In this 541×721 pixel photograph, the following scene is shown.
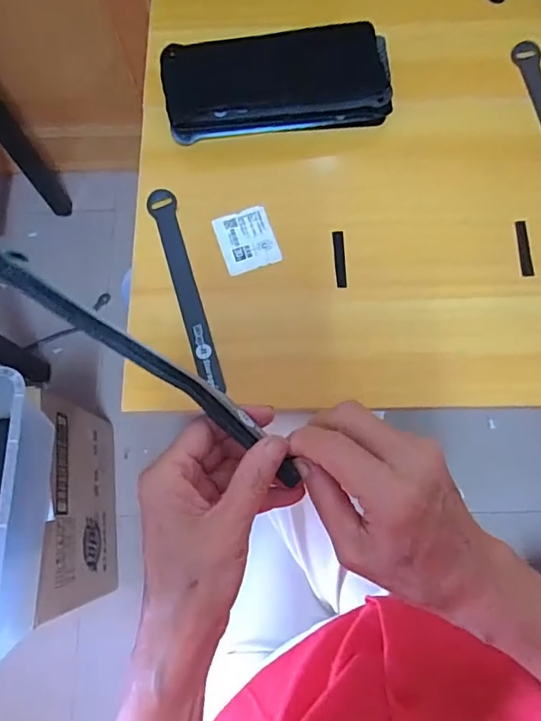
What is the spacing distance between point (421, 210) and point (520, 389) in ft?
0.608

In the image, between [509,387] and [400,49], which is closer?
[509,387]

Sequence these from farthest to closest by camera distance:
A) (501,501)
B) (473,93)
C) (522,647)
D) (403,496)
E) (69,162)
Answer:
1. (69,162)
2. (501,501)
3. (473,93)
4. (522,647)
5. (403,496)

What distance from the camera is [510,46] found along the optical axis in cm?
51.0

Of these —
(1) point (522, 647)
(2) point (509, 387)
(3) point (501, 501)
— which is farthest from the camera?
(3) point (501, 501)

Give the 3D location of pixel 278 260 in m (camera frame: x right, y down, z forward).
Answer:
(0.007, -0.088, 0.450)

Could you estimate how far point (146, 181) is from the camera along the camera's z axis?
0.475 metres

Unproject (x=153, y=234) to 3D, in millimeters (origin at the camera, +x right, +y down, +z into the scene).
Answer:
(-105, -113, 458)

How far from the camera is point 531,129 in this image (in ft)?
1.597

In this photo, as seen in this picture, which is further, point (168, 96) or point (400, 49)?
point (400, 49)

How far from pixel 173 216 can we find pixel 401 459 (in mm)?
326

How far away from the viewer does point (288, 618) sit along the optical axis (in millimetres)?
455

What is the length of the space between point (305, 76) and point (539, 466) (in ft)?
2.475

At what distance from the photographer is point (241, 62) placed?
469 millimetres

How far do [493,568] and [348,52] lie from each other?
44.2 cm

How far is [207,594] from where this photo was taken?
0.755ft

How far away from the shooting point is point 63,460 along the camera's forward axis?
701 millimetres

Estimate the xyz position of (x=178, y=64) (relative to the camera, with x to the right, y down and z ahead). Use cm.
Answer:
(-8.4, -27.2, 46.9)

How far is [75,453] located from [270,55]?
22.39 inches

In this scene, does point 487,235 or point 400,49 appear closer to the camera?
point 487,235

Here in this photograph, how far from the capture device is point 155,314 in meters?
0.445

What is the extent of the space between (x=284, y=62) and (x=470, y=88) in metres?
0.197

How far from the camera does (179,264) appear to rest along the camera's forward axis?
0.451 m
